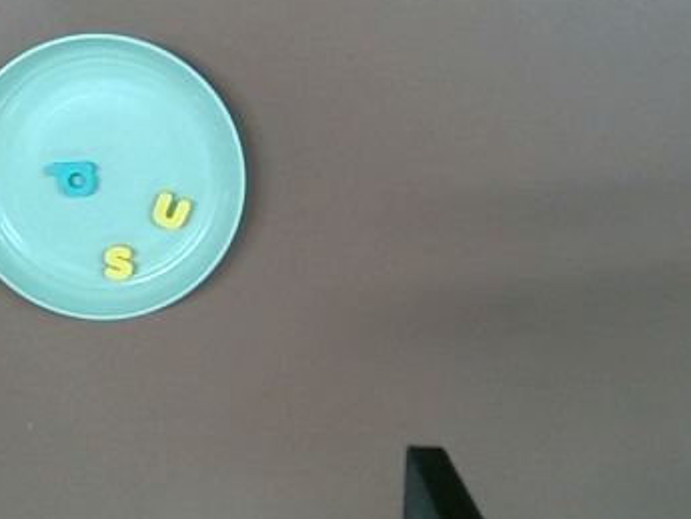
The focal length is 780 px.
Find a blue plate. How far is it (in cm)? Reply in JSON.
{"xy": [95, 123], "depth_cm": 54.7}
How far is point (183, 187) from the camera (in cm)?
55.5
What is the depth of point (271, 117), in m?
0.553
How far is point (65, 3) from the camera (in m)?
0.538
